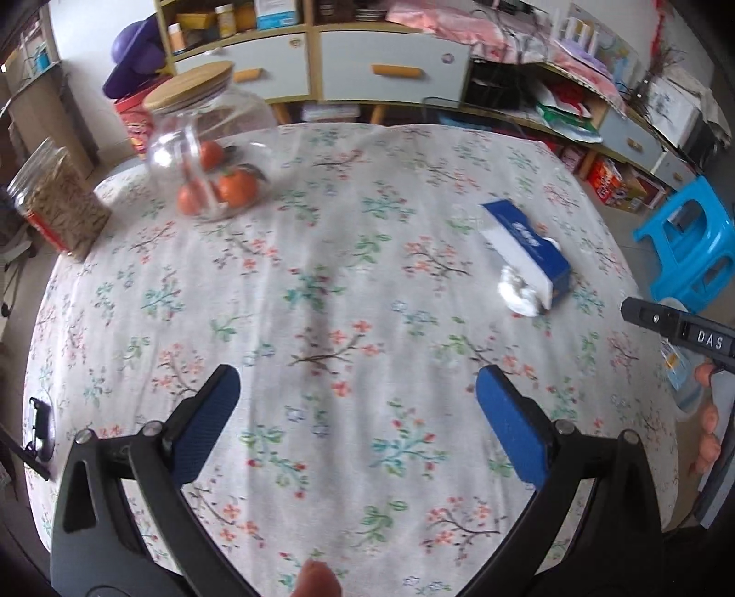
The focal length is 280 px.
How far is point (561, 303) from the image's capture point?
0.664 feet

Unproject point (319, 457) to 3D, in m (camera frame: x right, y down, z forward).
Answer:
(-0.022, 0.101, 0.147)

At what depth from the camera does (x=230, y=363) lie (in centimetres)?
17.2

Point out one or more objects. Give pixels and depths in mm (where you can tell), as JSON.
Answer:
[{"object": "crumpled white tissue", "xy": [522, 292], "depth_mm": 187}, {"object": "blue tissue box", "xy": [528, 250], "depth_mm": 191}, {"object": "glass jar", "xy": [202, 143]}]

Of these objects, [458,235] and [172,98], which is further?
[458,235]

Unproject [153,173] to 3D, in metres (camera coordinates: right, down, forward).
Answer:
(-0.180, -0.102, 0.188)

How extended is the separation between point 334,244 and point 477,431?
0.573ft

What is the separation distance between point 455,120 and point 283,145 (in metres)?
0.67

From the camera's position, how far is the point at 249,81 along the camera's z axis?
0.55 meters

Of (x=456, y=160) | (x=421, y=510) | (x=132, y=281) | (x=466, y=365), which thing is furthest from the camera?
(x=456, y=160)

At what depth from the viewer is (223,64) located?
6.36 inches

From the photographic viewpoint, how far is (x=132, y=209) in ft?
0.83

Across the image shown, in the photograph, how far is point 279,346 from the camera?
0.18m

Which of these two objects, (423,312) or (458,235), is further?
(458,235)

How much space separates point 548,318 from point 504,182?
167mm

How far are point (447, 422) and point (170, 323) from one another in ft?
0.70

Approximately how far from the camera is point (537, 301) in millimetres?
183

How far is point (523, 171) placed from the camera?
11.38 inches
